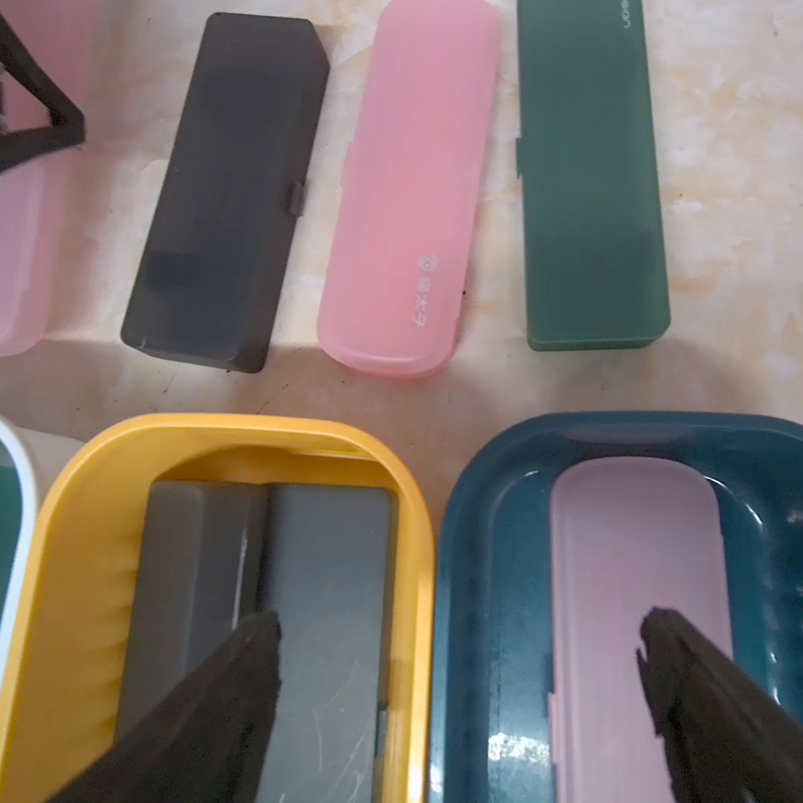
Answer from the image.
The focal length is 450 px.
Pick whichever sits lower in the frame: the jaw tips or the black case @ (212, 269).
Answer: the jaw tips
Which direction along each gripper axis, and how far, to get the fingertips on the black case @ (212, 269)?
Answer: 140 millimetres left, 36 millimetres up, 189 millimetres forward
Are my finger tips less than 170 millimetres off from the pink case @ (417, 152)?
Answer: no
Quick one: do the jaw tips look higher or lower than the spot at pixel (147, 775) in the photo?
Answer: higher
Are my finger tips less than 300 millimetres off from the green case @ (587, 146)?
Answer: yes
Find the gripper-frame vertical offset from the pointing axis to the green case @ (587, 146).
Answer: 92 millimetres up
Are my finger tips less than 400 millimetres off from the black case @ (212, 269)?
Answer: yes
